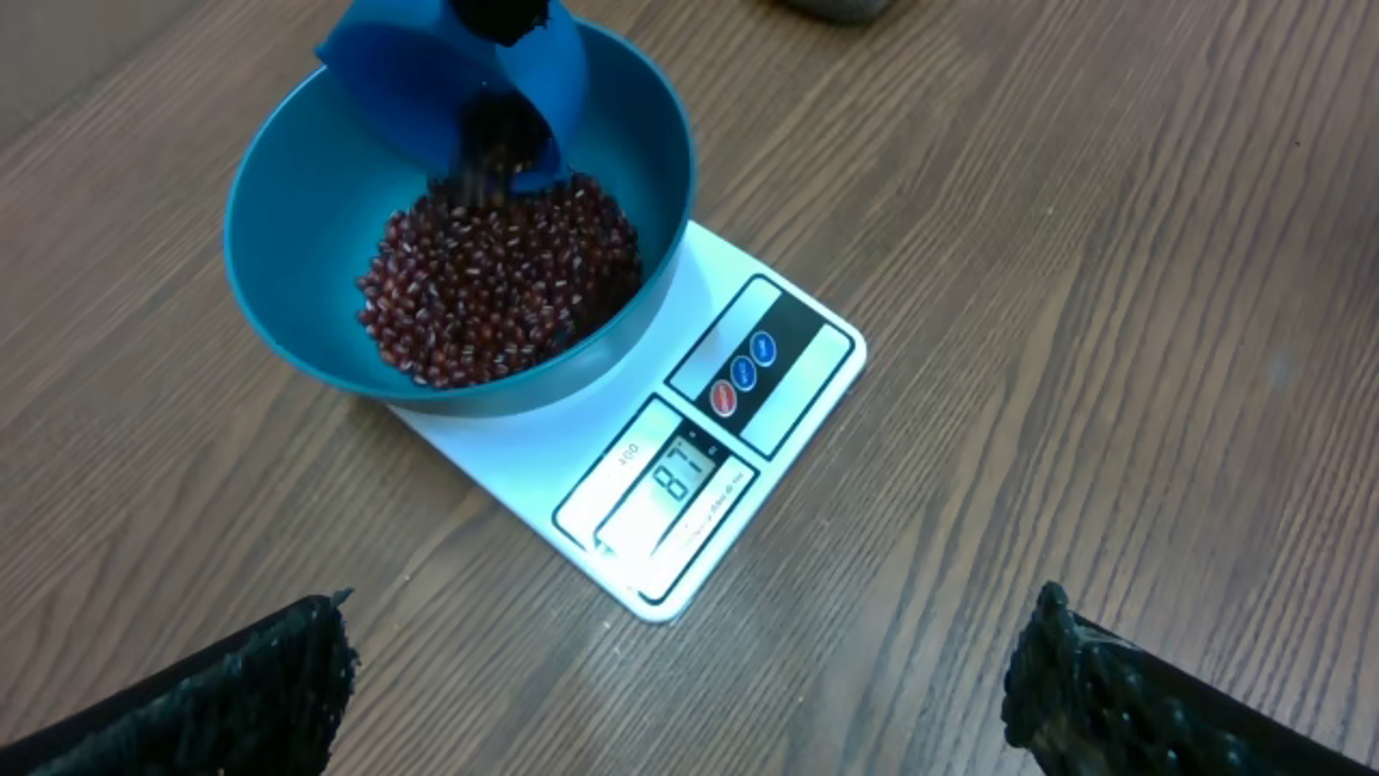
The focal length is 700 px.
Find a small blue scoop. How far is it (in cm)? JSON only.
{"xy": [410, 63], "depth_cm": 26.5}
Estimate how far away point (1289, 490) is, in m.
0.28
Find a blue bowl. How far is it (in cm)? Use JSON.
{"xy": [328, 179], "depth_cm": 28.5}
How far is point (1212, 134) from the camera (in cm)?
35.7
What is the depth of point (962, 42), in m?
0.39
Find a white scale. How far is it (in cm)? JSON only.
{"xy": [638, 466], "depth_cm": 28.5}
